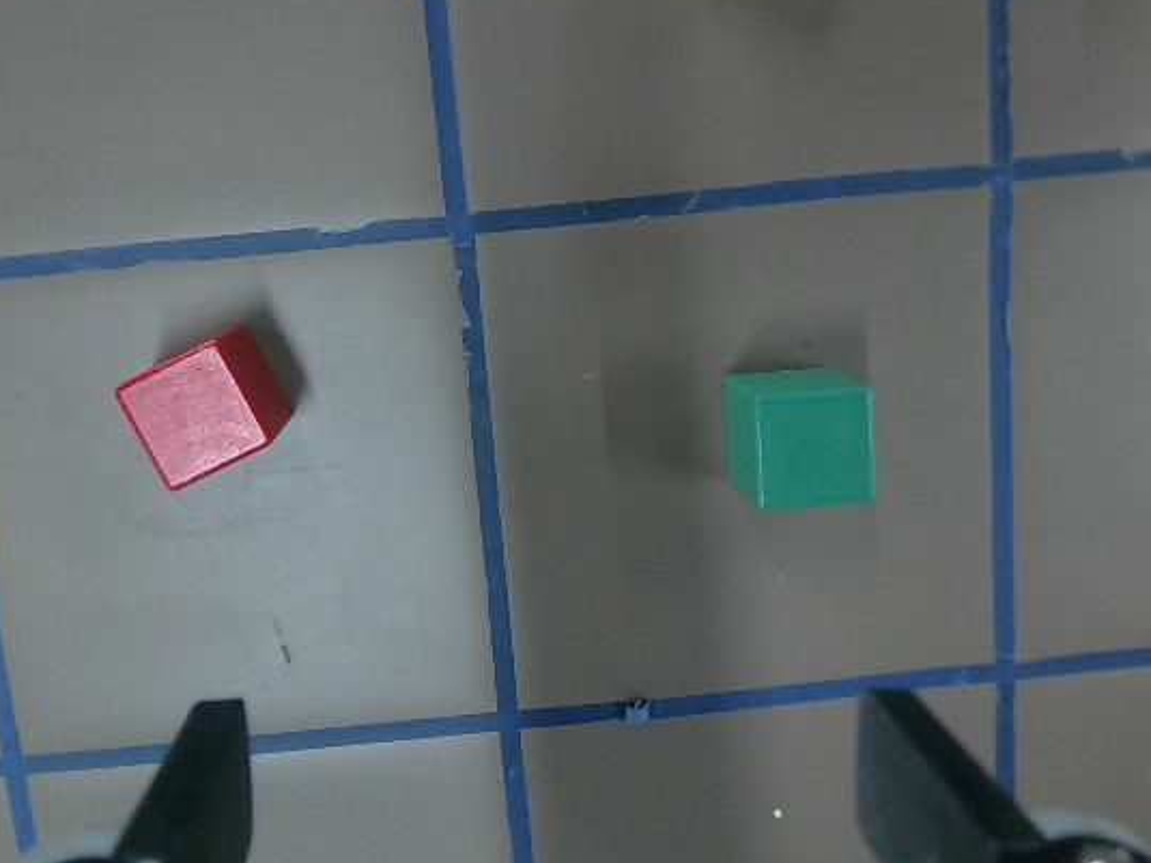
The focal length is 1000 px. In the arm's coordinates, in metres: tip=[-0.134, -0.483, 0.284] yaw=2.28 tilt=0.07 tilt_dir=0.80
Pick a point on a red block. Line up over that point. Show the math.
Red block: pixel (207, 407)
Going straight down, the gripper lands at: (492, 373)
Offset right in the image ≈ -0.115 m
Offset up in the image ≈ -0.003 m
Image right, in the arm's axes = (cos(yaw), sin(yaw)) = (cos(2.28), sin(2.28)) = (-0.651, 0.759)
Image up, in the arm's axes = (-sin(yaw), cos(yaw)) = (-0.759, -0.651)
Move = offset right · image right + offset up · image up = -0.115 · (-0.651, 0.759) + (-0.003) · (-0.759, -0.651) = (0.077, -0.085) m
New position = tip + move = (-0.134, -0.483) + (0.077, -0.085) = (-0.057, -0.568) m
Length of the move = √(0.077² + (-0.085)²) = 0.115 m
Already lined up (within 0.02 m)? 0.115 ≥ 0.02, so no
